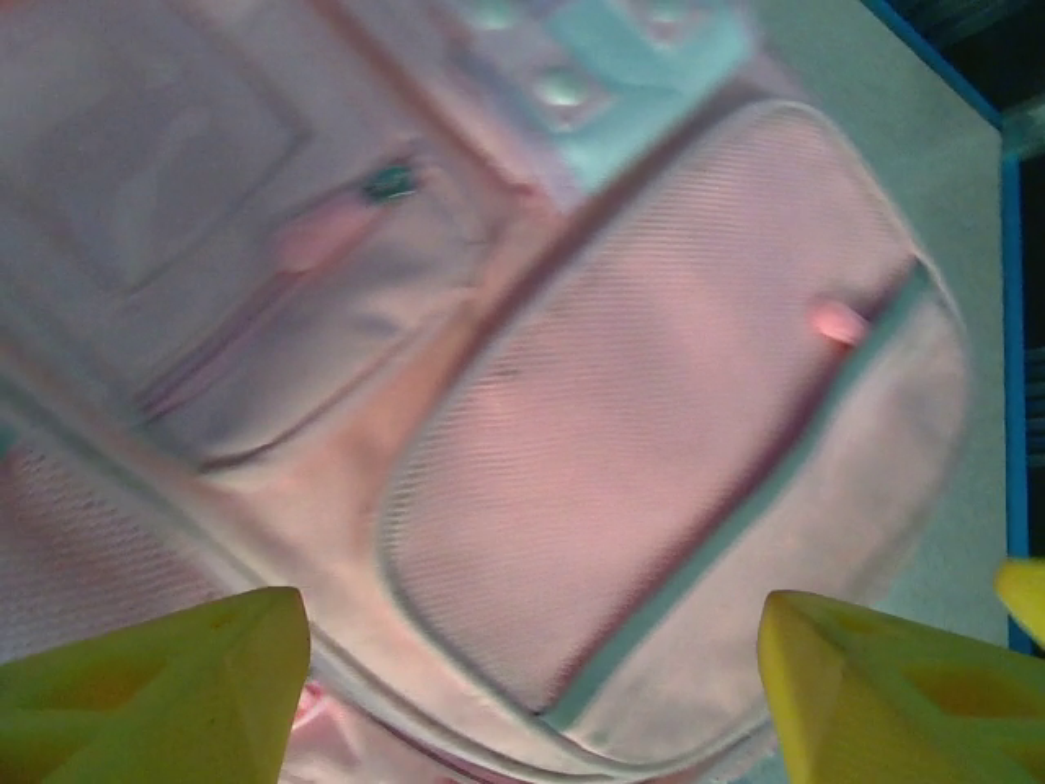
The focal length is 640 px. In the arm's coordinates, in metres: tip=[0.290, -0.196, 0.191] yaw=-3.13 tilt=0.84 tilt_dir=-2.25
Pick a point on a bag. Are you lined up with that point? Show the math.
Bag: pixel (510, 330)
Where the gripper would land, going straight down: (321, 554)
Error right in the image ≈ 0.051 m
Error up in the image ≈ 0.066 m
Image right, in the arm's axes = (cos(yaw), sin(yaw)) = (cos(-3.13), sin(-3.13)) = (-1.000, -0.012)
Image up, in the arm's axes = (-sin(yaw), cos(yaw)) = (0.012, -1.000)
Move = error right × image right + error up × image up = 0.051 × (-1.000, -0.012) + 0.066 × (0.012, -1.000) = (-0.050, -0.067) m
Target = tip + move = (0.290, -0.196) + (-0.050, -0.067) = (0.240, -0.263) m
Length of the move = √((-0.050)² + (-0.067)²) = 0.084 m
Lined up (within 0.02 m)? 0.084 ≥ 0.02, so no
